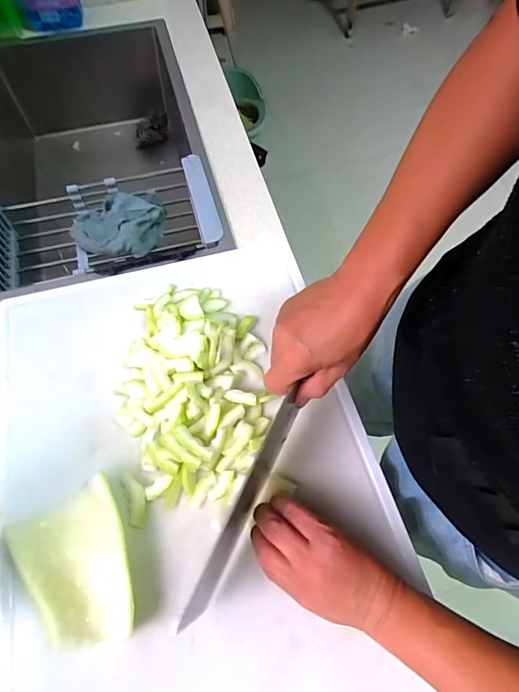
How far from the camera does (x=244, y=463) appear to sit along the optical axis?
45.1cm

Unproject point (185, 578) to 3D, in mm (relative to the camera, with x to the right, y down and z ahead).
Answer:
(-71, 222, 404)

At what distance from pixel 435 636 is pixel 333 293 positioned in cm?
27.7

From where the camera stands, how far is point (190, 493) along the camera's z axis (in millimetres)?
432

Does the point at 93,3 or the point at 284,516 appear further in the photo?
the point at 93,3

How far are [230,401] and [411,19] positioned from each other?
2604 mm

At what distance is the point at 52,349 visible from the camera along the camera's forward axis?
20.16 inches

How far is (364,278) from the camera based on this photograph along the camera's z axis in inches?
12.94

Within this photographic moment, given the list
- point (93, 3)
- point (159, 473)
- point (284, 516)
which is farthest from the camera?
point (93, 3)

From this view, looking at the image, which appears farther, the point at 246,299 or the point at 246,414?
the point at 246,299

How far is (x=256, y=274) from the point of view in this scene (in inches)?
22.61

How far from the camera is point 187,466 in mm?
436

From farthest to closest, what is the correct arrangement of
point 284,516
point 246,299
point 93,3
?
point 93,3, point 246,299, point 284,516

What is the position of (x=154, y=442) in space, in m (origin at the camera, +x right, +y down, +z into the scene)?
(-0.111, 0.103, 0.447)

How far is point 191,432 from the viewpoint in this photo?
0.45 m

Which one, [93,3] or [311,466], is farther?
[93,3]

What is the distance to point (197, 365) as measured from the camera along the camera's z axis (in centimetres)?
47.5

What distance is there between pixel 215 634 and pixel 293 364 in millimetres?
258

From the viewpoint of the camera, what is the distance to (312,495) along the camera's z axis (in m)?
0.44

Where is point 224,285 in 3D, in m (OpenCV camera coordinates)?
(-0.046, -0.080, 0.559)

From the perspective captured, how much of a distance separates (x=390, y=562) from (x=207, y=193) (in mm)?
558

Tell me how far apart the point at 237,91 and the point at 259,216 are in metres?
1.19

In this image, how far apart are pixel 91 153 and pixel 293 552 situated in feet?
3.30
